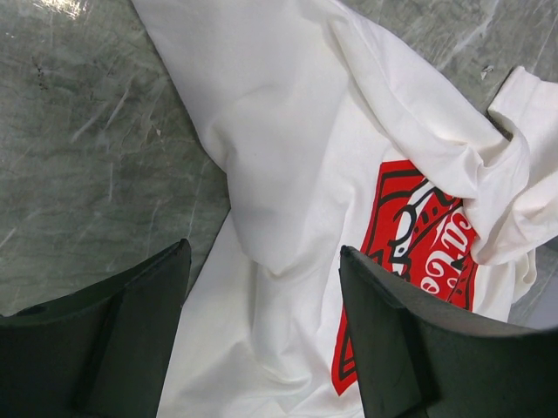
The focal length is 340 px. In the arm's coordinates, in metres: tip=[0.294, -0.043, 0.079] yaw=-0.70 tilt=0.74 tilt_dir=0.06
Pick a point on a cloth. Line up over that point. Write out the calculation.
Cloth: at (345, 144)
Going straight down, the gripper lands at: (203, 201)
Error right in the image ≈ 0.107 m
Error up in the image ≈ 0.025 m
Image right, in the arm's axes = (cos(yaw), sin(yaw)) = (cos(-0.70), sin(-0.70)) = (0.765, -0.644)
Image up, in the arm's axes = (-sin(yaw), cos(yaw)) = (0.644, 0.765)
Move = error right × image right + error up × image up = 0.107 × (0.765, -0.644) + 0.025 × (0.644, 0.765) = (0.098, -0.050) m
Target = tip + move = (0.294, -0.043) + (0.098, -0.050) = (0.392, -0.093) m
Length of the move = √(0.098² + (-0.050)²) = 0.110 m
Lined up before moving (within 0.02 m)? 0.110 ≥ 0.02, so no
